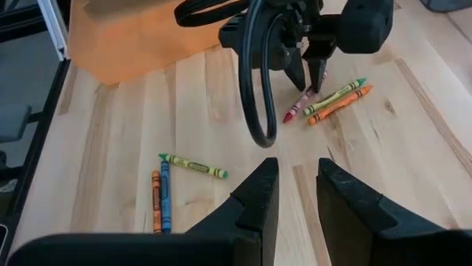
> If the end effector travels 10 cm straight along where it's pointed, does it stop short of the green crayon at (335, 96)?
yes
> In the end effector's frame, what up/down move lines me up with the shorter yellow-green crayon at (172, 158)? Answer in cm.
down 9.9 cm
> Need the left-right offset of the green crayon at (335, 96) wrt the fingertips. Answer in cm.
right 6.2 cm
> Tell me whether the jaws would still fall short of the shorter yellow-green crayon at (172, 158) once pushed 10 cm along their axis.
yes
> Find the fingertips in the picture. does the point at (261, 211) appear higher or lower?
lower
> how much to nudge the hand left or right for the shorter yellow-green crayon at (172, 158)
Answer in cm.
left 13.1 cm
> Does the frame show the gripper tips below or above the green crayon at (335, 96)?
below
